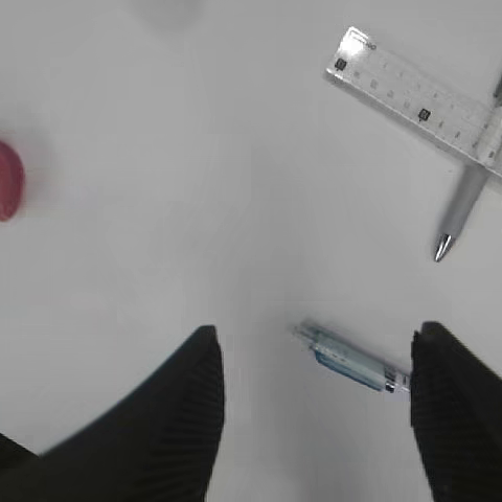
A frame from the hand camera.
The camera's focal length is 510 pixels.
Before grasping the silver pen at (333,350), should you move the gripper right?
yep

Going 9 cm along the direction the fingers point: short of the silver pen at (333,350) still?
yep

